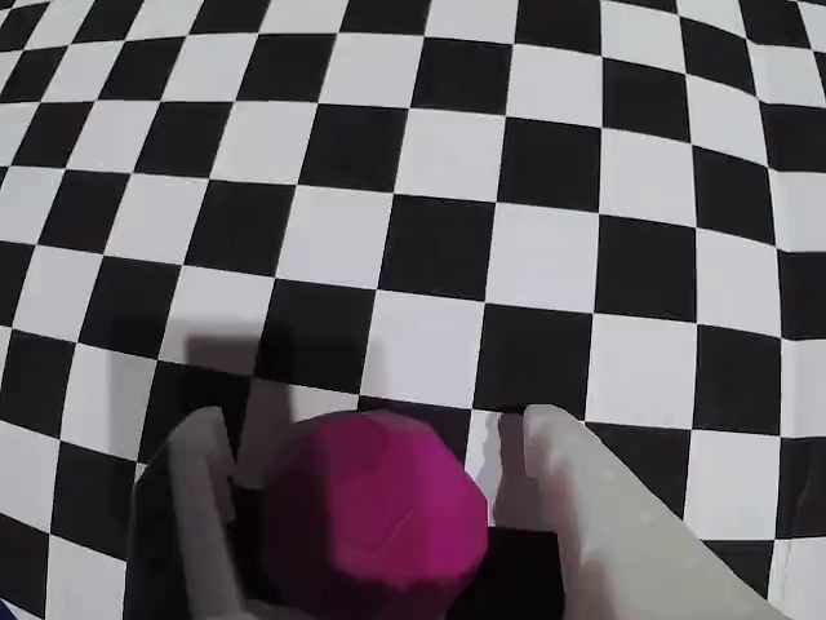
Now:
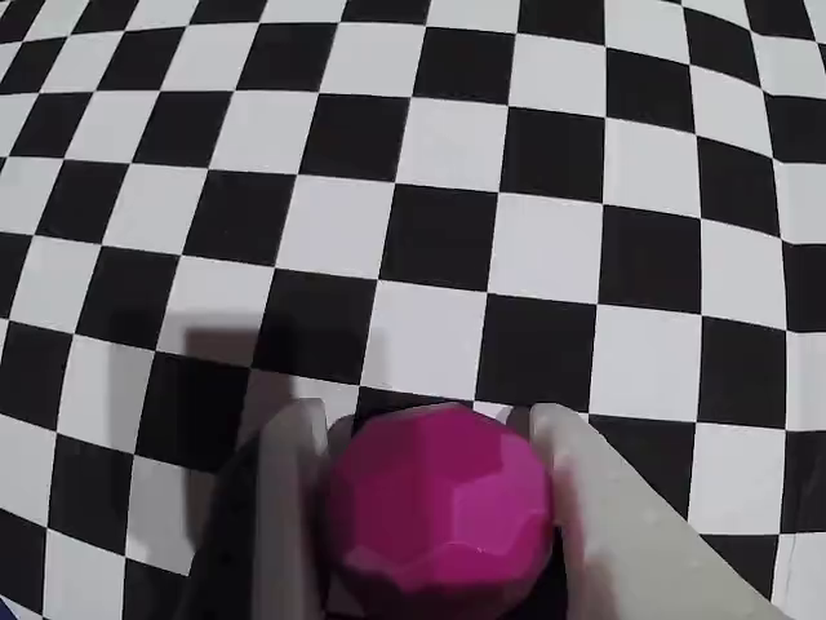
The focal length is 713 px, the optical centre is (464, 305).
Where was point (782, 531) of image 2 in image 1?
[778, 536]
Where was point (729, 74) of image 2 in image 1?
[725, 83]
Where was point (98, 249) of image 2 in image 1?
[100, 259]
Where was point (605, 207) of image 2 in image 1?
[601, 217]
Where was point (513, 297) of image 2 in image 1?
[510, 307]
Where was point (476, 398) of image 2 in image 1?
[474, 406]
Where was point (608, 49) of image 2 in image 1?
[605, 59]
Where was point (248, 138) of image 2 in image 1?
[248, 149]
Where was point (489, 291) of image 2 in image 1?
[487, 301]
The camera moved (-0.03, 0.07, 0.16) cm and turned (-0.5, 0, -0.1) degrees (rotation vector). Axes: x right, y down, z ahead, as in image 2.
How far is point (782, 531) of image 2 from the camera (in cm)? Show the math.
Match in image 1: (778, 536)
Lens distortion: too large to triangulate
Depth: about 11.4 cm
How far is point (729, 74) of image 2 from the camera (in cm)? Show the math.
Match in image 1: (725, 83)
Lens distortion: too large to triangulate
Depth: about 14.7 cm
